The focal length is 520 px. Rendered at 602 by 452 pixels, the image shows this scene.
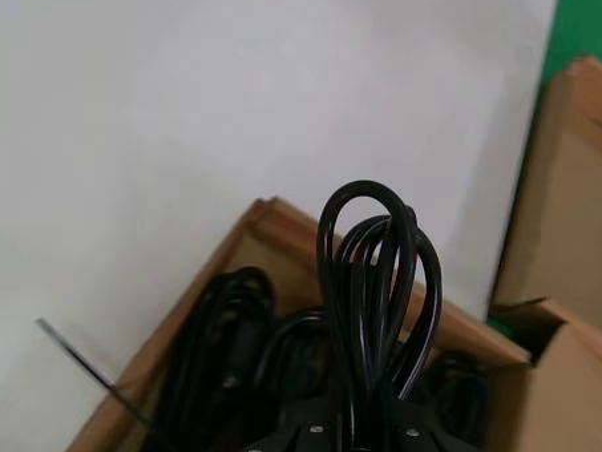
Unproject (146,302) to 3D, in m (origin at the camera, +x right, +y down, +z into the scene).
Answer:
(-0.083, 0.041, 0.290)

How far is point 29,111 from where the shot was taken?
11.70 inches

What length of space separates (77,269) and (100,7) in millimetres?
169

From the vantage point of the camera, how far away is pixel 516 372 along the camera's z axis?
30.4 cm

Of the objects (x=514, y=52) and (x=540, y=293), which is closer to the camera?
(x=540, y=293)

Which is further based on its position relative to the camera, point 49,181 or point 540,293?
point 540,293

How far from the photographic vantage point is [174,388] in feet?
0.851

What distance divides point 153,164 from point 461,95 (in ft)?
0.840

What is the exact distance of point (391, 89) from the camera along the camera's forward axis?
1.298ft

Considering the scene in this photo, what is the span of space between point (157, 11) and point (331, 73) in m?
0.127

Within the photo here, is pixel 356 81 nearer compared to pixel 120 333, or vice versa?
pixel 120 333

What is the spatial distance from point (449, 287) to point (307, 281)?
0.107m

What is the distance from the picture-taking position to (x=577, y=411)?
0.327 m

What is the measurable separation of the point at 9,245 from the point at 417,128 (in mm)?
280

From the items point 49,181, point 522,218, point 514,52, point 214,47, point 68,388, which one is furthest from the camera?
point 514,52

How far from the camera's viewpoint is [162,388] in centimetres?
26.6

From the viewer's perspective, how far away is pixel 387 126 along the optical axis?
0.384 m

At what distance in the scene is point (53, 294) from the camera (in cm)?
27.5

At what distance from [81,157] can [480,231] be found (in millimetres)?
276

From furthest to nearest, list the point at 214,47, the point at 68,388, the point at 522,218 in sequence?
the point at 522,218
the point at 214,47
the point at 68,388

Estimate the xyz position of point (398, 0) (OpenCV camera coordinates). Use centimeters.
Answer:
(8.2, -19.1, 42.8)

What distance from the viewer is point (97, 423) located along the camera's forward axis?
0.217 metres

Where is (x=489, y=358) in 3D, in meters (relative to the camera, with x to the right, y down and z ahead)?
(0.115, 0.080, 0.313)
